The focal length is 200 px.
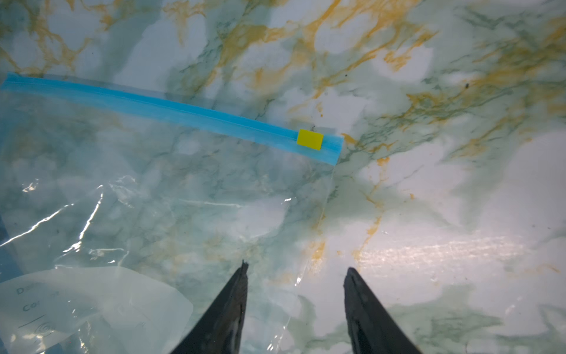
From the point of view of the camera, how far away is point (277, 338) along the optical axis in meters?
0.153

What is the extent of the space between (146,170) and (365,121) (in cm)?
15.6

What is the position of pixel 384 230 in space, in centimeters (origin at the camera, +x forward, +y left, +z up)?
(12.0, -5.6, -3.6)

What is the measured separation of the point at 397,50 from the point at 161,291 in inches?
9.24

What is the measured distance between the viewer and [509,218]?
0.345 feet

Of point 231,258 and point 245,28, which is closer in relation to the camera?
point 245,28

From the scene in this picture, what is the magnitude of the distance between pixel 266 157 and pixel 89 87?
0.458 feet

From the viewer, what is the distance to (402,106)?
0.345ft

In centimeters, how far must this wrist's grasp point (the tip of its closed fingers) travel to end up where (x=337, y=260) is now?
4.7

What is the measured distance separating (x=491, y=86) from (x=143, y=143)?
211 mm

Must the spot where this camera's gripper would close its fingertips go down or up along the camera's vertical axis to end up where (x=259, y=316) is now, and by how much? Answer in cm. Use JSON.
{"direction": "down", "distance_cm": 5.8}

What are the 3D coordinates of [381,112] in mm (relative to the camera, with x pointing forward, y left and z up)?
(108, -48, 27)

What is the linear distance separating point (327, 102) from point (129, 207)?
169 mm

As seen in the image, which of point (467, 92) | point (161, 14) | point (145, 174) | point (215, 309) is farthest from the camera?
point (145, 174)

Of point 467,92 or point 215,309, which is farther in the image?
point 467,92

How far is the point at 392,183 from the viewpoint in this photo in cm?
11.4

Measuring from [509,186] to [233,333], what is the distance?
0.148 metres

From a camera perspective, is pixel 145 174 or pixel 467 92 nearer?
pixel 467 92

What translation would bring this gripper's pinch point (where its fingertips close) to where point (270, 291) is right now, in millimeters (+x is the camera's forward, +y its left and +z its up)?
(50, 16, -36)

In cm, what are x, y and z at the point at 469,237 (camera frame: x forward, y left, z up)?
(11.1, -10.0, -3.8)

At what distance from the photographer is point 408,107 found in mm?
105

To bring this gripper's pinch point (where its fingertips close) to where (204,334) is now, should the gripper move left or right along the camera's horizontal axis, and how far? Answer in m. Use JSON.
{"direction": "left", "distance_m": 0.027}

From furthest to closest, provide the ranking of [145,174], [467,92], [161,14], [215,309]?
[145,174] → [161,14] → [467,92] → [215,309]

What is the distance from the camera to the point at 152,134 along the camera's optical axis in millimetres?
140

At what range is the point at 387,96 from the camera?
0.347 ft

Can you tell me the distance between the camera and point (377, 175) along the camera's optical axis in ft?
0.376

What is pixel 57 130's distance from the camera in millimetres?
157
